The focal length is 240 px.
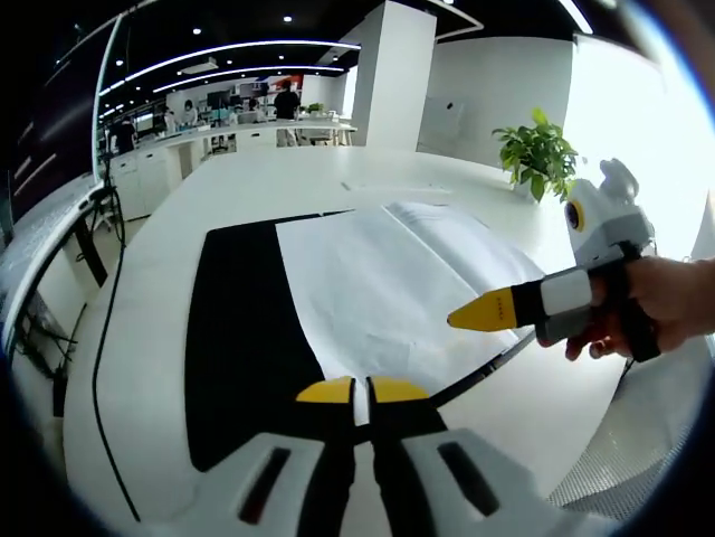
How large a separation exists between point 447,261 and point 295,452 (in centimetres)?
27.3

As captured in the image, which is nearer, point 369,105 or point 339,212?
point 339,212

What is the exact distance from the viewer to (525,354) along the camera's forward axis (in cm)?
18.6

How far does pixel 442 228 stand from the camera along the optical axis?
351 mm

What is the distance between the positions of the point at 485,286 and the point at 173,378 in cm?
33.1

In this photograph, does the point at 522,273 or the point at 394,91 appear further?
the point at 394,91

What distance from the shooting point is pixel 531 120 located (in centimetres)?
167.4

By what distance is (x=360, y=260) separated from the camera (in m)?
0.277

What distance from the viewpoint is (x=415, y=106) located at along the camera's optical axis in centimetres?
245.5

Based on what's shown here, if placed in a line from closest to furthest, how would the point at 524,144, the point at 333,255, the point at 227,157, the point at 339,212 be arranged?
1. the point at 333,255
2. the point at 339,212
3. the point at 524,144
4. the point at 227,157

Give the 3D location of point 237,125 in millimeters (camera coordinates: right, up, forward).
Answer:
(-1582, 1824, 2315)

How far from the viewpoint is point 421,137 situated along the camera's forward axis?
330.4cm

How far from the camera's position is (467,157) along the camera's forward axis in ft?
8.740

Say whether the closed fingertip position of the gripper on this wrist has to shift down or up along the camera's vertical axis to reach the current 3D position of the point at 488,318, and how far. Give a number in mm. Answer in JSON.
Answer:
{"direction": "up", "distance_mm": 26}

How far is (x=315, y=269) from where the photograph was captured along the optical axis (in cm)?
26.0

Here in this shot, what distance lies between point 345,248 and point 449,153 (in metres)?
3.341

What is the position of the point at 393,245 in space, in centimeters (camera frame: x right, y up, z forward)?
(4.3, 2.9, 30.4)

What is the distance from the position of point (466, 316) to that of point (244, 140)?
7.779ft

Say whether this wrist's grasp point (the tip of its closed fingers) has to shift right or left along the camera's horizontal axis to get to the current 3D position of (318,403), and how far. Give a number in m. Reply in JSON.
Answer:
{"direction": "left", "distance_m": 0.020}

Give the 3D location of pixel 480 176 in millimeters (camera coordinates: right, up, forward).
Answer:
(523, 399, 873)

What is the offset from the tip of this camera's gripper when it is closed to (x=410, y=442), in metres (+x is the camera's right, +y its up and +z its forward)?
(0.012, 0.006, -0.059)

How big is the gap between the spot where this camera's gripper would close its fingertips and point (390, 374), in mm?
59

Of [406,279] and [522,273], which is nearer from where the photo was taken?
[406,279]

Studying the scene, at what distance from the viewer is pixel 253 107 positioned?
3440 millimetres

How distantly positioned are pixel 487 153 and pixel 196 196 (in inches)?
118.90

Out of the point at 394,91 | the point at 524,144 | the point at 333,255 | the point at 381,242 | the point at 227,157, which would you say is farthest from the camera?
the point at 394,91

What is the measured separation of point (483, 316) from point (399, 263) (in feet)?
0.480
